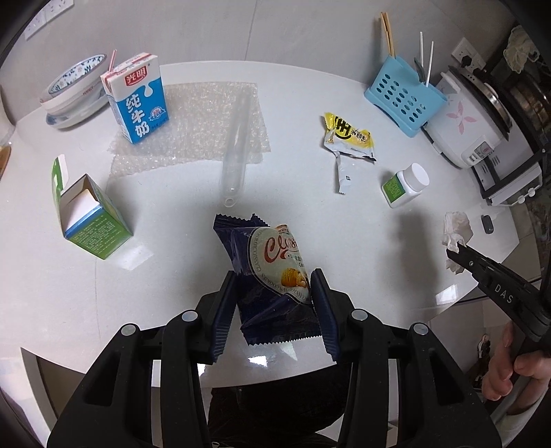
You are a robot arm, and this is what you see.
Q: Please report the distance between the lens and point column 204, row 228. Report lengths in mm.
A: approximately 216 millimetres
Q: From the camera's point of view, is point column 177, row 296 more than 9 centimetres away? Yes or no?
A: yes
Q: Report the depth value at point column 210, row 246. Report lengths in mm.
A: approximately 211 millimetres
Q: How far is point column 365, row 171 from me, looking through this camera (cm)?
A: approximately 29.9 centimetres
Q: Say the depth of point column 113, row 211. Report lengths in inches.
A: approximately 6.4 inches
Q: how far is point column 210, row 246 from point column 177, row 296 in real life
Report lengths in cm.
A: approximately 6.2 centimetres
